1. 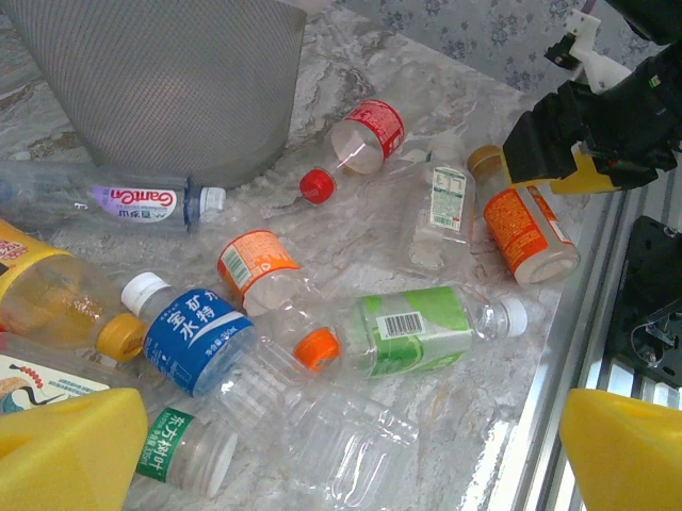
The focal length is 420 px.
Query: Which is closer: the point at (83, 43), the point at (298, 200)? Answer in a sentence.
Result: The nearer one is the point at (83, 43).
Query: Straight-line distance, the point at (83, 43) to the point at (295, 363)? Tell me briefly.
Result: About 25.5 cm apart.
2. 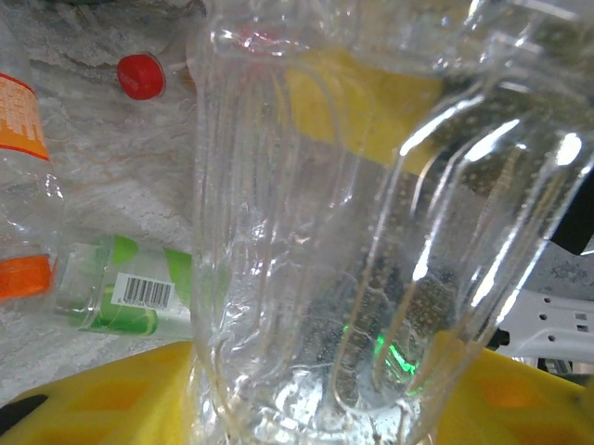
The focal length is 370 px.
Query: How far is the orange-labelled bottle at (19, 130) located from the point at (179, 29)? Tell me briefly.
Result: Best guess: 20.3 cm.
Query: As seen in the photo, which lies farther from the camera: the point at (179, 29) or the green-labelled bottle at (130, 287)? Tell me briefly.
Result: Farther: the point at (179, 29)
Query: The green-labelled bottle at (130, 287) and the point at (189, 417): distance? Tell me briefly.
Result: Close to 14.7 cm.
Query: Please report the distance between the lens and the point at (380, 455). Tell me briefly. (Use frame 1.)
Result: Roughly 30.2 cm from the viewpoint.
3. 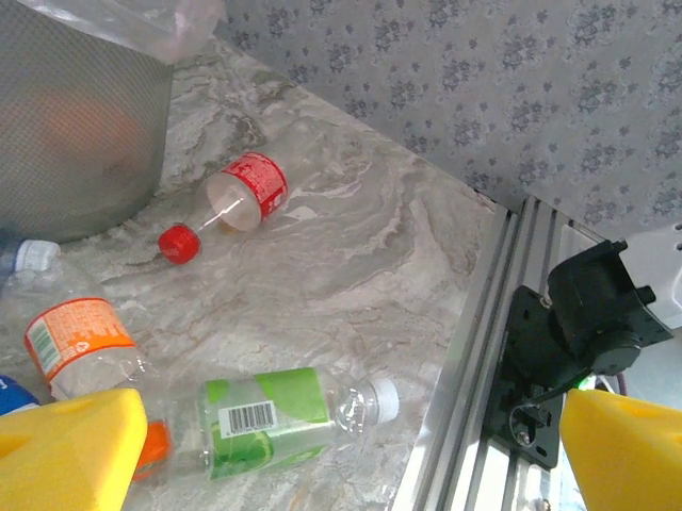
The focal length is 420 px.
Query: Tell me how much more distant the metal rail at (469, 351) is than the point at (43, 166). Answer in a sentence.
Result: The metal rail at (469, 351) is 14.8 cm farther back.
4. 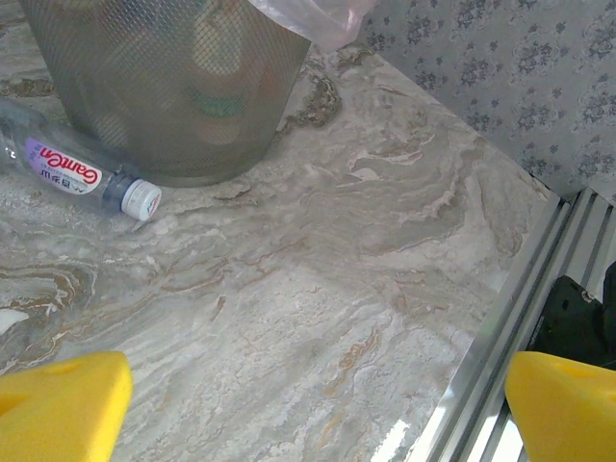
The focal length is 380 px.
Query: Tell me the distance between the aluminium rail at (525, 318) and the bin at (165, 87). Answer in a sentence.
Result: That's roughly 42.2 cm.
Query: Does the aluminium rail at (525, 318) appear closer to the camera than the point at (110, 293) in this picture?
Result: nope
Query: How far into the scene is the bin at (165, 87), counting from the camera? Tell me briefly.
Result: Roughly 27.5 cm.
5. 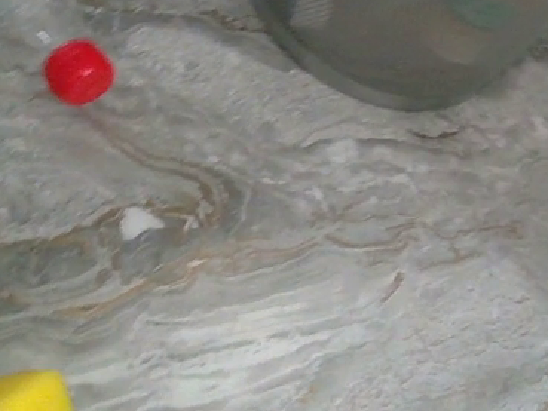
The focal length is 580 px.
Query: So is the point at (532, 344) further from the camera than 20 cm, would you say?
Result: yep
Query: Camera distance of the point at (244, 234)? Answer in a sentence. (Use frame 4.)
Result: It's roughly 36.2 cm from the lens.
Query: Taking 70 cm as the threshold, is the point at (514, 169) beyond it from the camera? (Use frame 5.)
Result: nope
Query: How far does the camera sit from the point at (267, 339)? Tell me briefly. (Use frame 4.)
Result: About 31.7 cm.
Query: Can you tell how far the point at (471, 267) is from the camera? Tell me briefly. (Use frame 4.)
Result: Close to 42.8 cm.
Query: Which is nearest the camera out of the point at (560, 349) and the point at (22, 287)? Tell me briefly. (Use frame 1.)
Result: The point at (22, 287).
